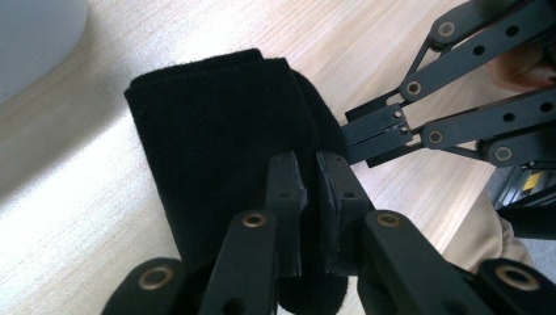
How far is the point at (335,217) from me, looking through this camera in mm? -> I'd estimate 77 millimeters.
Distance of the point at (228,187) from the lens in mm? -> It's 99 millimeters away.
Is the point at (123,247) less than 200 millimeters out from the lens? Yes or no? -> yes
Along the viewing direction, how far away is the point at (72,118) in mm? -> Depth: 109 millimeters.
